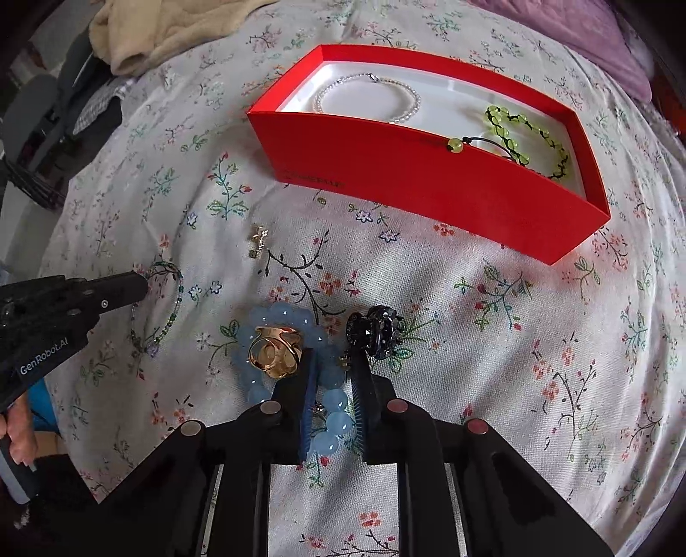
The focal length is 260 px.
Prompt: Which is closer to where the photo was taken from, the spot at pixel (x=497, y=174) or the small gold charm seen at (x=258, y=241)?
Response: That would be the spot at pixel (x=497, y=174).

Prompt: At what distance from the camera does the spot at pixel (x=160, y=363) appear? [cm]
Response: Somewhere near 12.9 cm.

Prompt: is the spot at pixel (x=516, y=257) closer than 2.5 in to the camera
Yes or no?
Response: no

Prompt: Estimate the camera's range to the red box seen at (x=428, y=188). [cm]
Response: About 11.3 cm.

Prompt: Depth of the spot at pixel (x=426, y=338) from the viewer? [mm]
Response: 117 mm from the camera.

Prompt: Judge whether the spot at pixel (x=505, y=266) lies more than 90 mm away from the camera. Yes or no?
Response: yes

